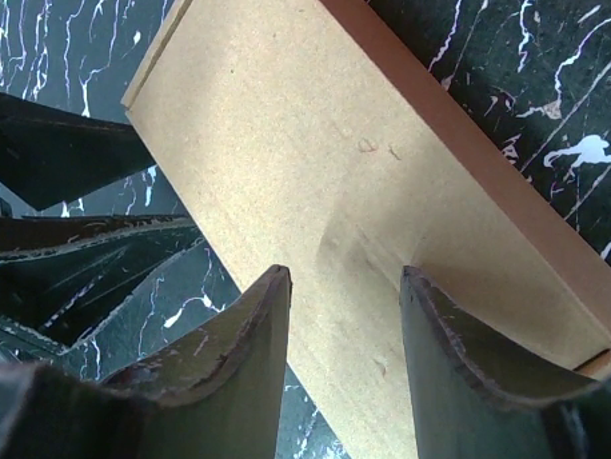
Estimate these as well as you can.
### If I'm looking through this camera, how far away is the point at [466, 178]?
5in, roughly.

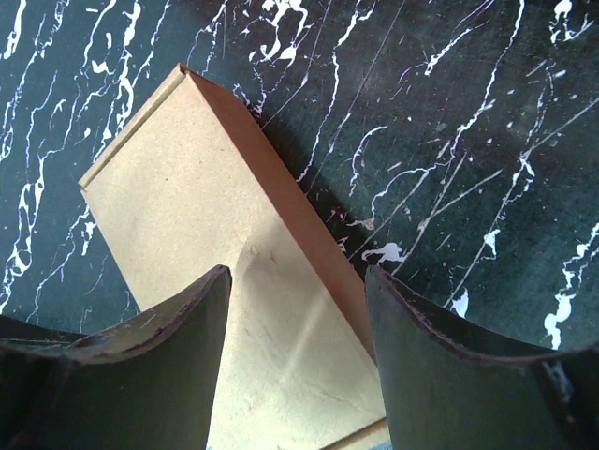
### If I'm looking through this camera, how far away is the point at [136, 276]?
7in, roughly.

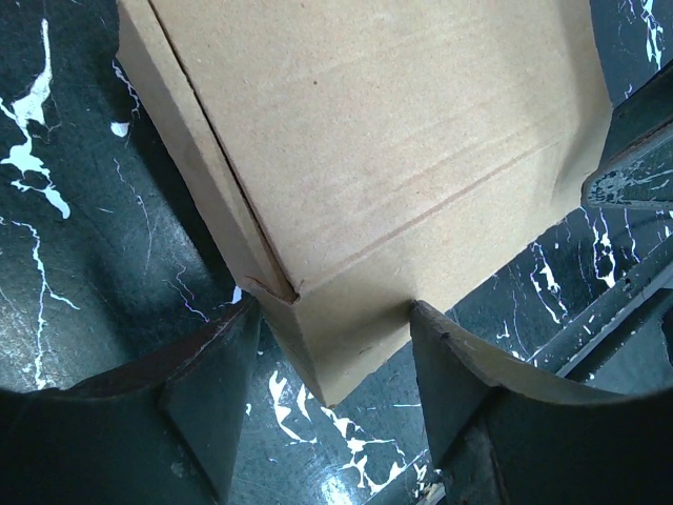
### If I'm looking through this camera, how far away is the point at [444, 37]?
5in, roughly.

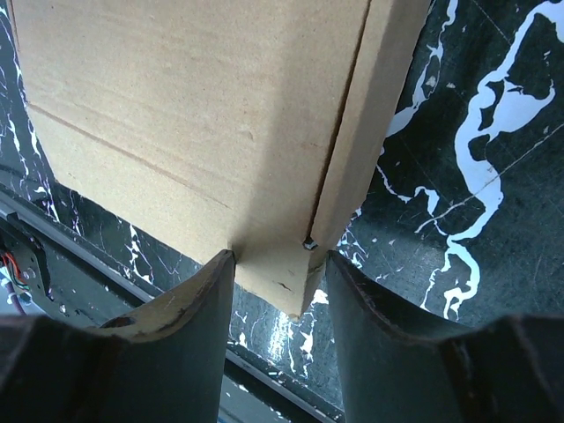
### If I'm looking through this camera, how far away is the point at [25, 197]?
14in, roughly.

